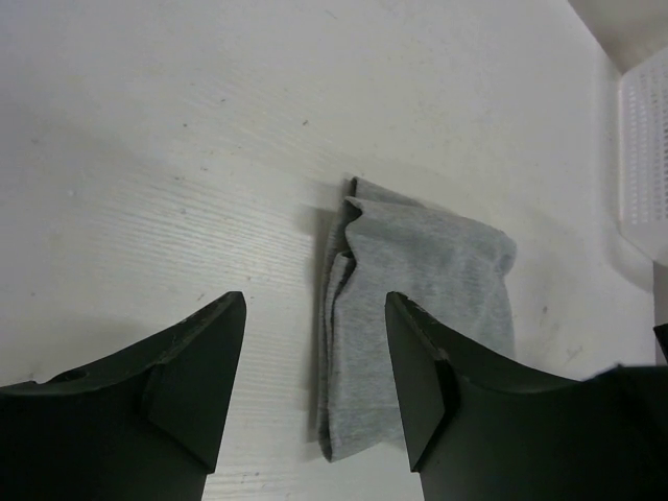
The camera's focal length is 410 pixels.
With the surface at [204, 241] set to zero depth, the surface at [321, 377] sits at 3.3 centimeters.
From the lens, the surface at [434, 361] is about 8.4 centimeters away.
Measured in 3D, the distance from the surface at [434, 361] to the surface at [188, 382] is 5.6 centimeters.
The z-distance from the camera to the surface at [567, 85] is 51.7 centimeters.
